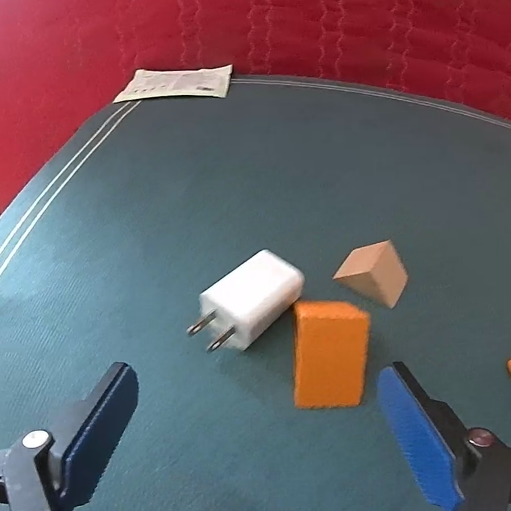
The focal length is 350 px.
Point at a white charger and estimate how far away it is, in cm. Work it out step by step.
Location: (250, 299)
Edges: (212, 332), (286, 261)
Apparent span = √((286 − 212)² + (332 − 261)²) = 103 px
Physical span ≈ 5.1 cm
Depth = focal length × physical span / apparent span = 350 × 5.1 / 103 = 17.3 cm
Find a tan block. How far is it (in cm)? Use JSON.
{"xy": [372, 271], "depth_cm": 18.1}
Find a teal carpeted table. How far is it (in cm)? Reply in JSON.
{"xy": [201, 188], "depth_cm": 26.0}
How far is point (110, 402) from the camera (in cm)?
8.6
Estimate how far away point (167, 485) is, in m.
0.121
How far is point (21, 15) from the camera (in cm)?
38.0
